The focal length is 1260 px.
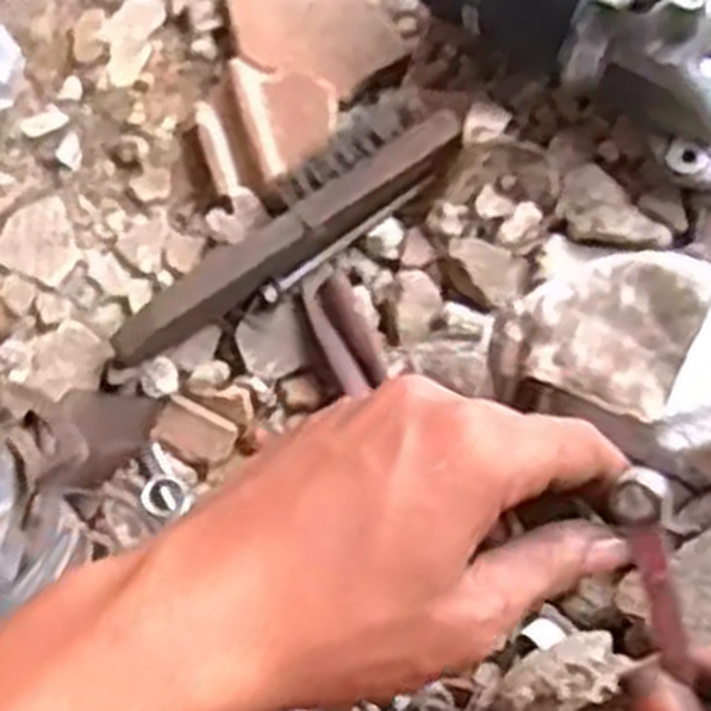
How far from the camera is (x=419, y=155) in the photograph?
28.75 inches

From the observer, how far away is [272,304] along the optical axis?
738 millimetres

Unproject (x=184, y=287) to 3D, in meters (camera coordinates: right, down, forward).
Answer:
(-0.097, -0.038, 0.730)

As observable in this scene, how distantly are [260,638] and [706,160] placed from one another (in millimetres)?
533

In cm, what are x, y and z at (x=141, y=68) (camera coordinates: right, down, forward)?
(-13.1, -17.6, 80.3)

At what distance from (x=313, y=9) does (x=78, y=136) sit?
16.5 cm

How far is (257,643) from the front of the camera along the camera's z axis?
11.04 inches

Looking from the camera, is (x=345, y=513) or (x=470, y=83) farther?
(x=470, y=83)

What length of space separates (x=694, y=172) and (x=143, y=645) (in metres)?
0.547

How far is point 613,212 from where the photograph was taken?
737 millimetres

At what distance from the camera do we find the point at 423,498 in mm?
293

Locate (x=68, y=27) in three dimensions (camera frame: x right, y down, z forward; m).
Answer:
(-0.175, -0.200, 0.807)

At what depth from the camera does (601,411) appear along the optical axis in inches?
25.33

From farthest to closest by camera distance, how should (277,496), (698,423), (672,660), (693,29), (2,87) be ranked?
(2,87) > (693,29) > (698,423) > (672,660) > (277,496)

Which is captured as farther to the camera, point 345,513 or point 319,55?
point 319,55

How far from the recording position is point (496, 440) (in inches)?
11.94

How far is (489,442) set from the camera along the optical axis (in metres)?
0.301

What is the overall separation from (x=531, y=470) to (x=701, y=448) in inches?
13.83

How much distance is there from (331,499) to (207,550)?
0.031 metres

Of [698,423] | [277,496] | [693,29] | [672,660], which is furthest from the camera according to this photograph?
[693,29]

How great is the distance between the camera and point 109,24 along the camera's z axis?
809mm

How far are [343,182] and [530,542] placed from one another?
433mm

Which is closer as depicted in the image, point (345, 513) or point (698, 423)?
point (345, 513)
